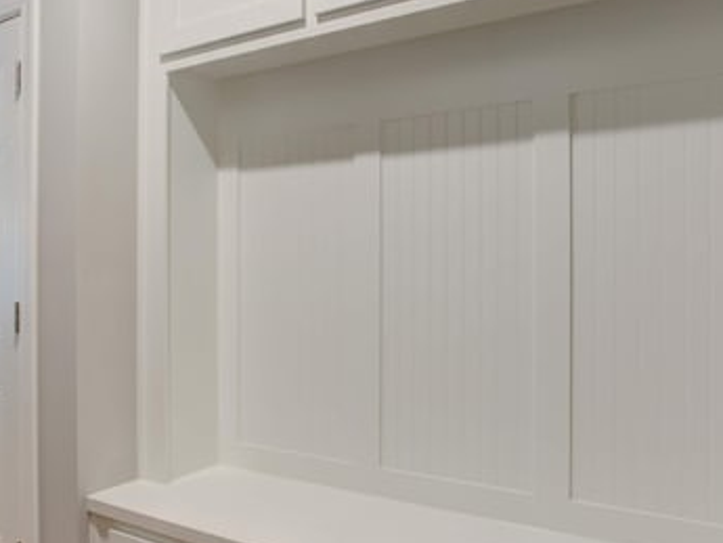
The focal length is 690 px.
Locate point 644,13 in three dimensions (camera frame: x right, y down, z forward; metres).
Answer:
(0.67, -0.62, 1.75)

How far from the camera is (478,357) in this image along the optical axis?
194 centimetres

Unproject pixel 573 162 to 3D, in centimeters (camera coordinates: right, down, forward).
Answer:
(53, -28, 182)

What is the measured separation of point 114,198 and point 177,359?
559mm

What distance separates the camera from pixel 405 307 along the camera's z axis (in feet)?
6.71

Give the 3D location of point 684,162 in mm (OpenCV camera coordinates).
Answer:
(750, -256, 1722)

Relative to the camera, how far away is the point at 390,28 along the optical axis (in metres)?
1.85

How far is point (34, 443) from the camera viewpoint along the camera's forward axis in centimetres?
210

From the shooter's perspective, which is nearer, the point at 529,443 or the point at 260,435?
the point at 529,443

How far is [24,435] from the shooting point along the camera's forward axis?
6.98ft

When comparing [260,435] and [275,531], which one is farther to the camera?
[260,435]

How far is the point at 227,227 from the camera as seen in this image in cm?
234

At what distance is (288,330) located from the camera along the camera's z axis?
2240 millimetres

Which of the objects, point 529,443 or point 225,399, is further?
point 225,399

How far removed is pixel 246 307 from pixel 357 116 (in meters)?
0.74

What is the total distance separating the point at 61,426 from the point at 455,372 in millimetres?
1212

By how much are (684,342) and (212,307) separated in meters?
1.41

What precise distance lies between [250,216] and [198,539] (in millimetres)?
1044

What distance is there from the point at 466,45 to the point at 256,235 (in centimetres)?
89

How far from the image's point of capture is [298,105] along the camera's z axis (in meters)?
2.22

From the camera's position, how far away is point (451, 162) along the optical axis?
198cm
